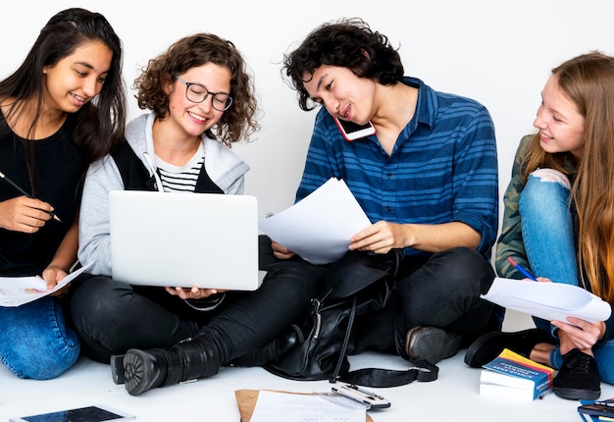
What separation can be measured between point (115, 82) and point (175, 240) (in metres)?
0.62

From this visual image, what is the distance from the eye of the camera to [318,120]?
9.43ft

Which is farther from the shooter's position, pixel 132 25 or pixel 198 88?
pixel 132 25

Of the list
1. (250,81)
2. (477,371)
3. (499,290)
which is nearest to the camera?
(499,290)

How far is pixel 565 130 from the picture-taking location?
2.39 meters

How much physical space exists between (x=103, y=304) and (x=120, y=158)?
48cm

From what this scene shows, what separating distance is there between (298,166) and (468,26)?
90cm

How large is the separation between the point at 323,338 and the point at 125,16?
64.2 inches

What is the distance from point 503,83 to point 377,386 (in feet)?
5.67

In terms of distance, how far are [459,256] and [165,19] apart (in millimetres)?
1619

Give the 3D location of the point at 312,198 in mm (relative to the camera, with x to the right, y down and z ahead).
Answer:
(14, -31, 2178)

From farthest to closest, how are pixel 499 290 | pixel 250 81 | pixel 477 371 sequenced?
pixel 250 81
pixel 477 371
pixel 499 290

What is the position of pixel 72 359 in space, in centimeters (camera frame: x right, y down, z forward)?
(-63, 40, 234)

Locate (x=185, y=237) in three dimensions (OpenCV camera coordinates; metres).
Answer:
(-0.30, 0.07, 2.13)

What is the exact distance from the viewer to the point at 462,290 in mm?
2430

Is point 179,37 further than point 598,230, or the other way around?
point 179,37

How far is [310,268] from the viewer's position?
2508 mm

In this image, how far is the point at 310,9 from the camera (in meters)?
3.46

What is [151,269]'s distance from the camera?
2.21m

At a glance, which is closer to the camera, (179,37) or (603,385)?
(603,385)

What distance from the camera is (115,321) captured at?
2.25 metres

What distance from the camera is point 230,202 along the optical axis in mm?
2088

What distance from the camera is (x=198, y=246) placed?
214 centimetres
